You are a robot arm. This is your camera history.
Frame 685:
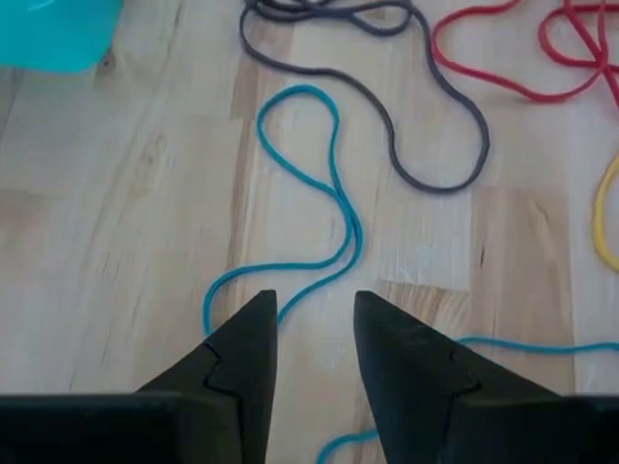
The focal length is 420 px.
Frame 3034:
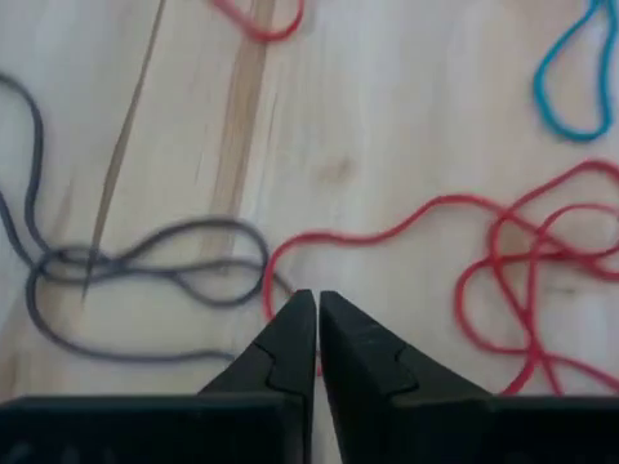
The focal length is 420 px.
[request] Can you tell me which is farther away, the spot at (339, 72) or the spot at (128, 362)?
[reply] The spot at (339, 72).
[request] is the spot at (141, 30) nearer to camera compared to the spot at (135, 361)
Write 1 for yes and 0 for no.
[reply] 0
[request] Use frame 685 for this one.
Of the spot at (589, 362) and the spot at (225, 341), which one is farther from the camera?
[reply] The spot at (589, 362).
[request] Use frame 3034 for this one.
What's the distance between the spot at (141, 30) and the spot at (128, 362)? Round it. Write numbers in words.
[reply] Twelve centimetres.
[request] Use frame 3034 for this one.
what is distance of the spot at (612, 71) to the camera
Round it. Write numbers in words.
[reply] Nineteen centimetres.
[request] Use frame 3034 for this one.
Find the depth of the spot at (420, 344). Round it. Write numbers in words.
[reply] Fourteen centimetres.
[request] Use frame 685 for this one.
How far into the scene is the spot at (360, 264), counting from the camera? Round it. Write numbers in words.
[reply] Eighteen centimetres.
